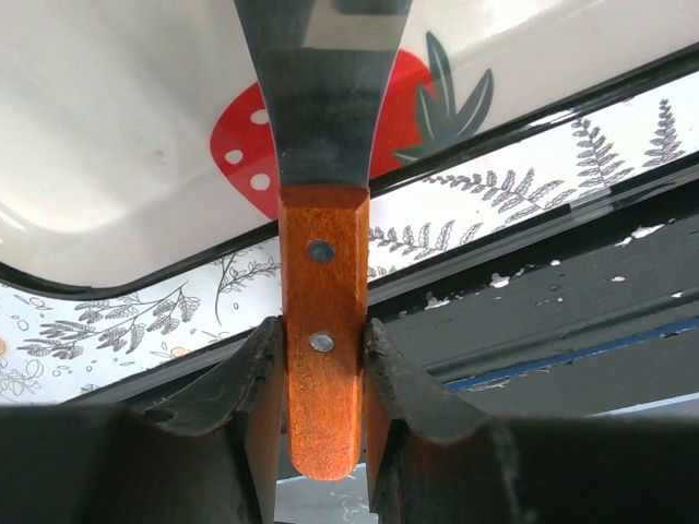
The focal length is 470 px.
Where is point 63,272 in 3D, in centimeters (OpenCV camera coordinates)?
(-10.7, 0.4, 16.9)

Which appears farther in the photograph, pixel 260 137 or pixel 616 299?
pixel 616 299

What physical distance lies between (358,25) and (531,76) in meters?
0.051

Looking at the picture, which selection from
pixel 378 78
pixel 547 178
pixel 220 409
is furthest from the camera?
pixel 547 178

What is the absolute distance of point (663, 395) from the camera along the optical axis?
235 mm

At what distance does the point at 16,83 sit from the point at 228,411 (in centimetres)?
11.7

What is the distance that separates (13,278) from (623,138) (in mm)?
209

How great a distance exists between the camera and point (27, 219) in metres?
0.161

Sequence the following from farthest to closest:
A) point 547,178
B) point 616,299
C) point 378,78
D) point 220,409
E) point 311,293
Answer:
point 616,299
point 547,178
point 311,293
point 378,78
point 220,409

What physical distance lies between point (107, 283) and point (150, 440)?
5.70 inches

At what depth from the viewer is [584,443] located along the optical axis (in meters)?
0.033

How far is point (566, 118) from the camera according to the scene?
0.119 m

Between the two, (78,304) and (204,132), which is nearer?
(204,132)

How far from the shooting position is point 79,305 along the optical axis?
20.1 cm

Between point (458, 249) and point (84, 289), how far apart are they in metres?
0.139

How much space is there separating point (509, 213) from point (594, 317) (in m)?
0.071

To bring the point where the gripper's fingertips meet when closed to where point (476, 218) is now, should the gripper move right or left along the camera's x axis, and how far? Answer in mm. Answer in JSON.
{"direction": "right", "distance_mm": 52}

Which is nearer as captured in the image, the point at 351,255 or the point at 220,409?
the point at 220,409

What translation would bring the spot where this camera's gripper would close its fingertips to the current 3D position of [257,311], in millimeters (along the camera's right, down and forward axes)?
(-31, 1, 52)

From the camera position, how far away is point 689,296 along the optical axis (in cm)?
18.7

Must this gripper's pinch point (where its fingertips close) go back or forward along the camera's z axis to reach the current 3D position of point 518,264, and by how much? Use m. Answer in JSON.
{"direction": "forward", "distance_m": 0.031}

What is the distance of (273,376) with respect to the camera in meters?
0.102

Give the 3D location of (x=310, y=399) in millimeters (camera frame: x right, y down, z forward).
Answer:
(-12, 43, 145)

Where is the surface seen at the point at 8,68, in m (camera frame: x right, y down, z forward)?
(-0.094, -0.053, 0.124)

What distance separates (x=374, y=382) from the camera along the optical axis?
9.4 centimetres

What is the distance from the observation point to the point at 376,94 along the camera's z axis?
0.335ft

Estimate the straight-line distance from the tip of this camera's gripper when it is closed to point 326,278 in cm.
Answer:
3.2
